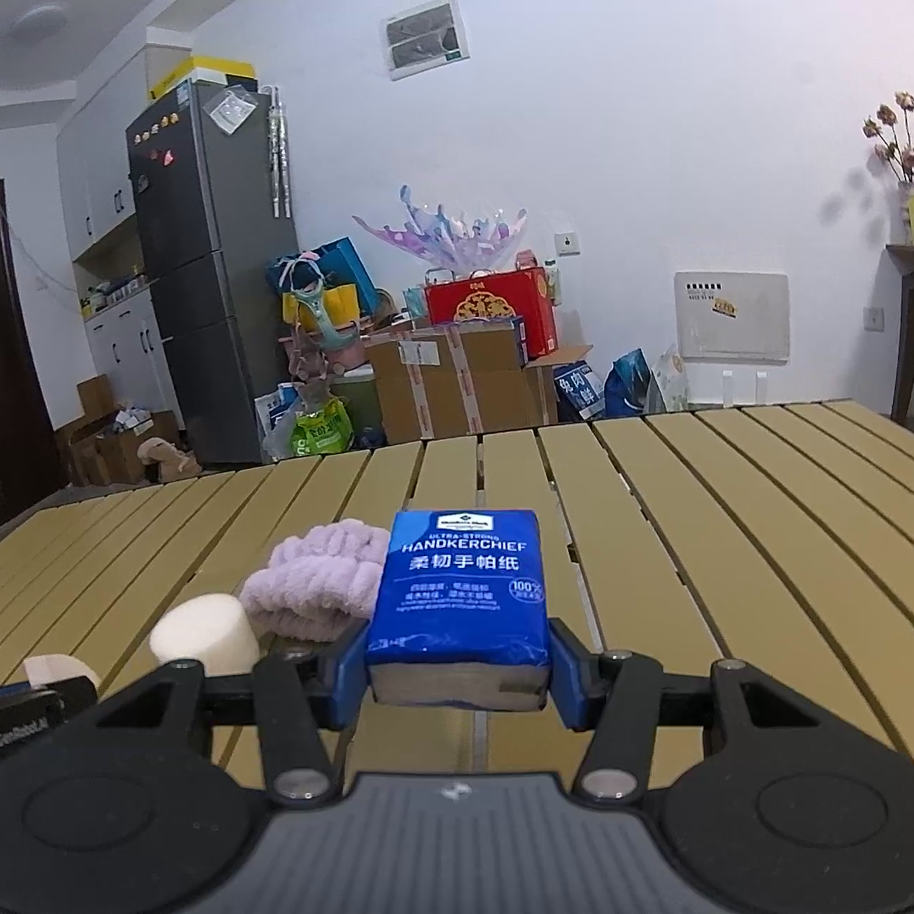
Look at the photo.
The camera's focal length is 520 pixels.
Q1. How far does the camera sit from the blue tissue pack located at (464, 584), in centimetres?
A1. about 14 cm

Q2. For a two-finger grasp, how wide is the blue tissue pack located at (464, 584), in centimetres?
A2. about 4 cm

